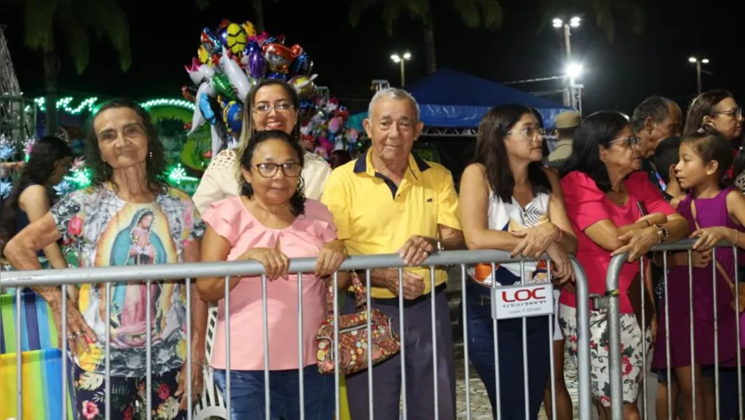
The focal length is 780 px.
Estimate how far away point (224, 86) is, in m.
5.125
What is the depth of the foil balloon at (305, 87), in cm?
540.6
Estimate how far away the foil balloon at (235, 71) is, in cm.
508.6
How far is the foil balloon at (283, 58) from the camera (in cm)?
530.5
